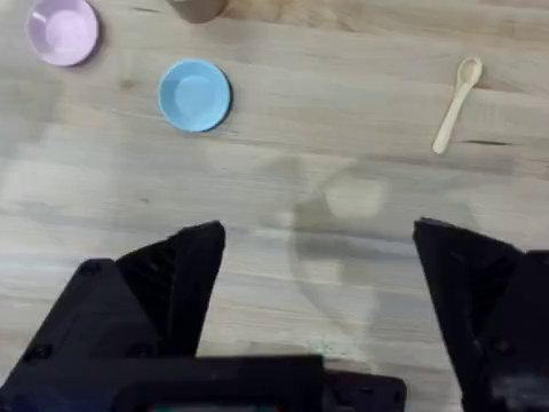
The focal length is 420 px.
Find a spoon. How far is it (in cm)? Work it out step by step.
Pixel: (454, 104)
Edges: (432, 148), (476, 58)
Size in pixels = sqrt((476 - 432)**2 + (148 - 58)**2) = 100 px
Physical size ~ 10.9 cm
Distance = focal length * physical size / size in pixels = 420 * 10.9 / 100 = 45.8 cm
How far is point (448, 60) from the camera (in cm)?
46.0
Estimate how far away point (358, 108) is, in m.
0.464
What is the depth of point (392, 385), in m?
0.467
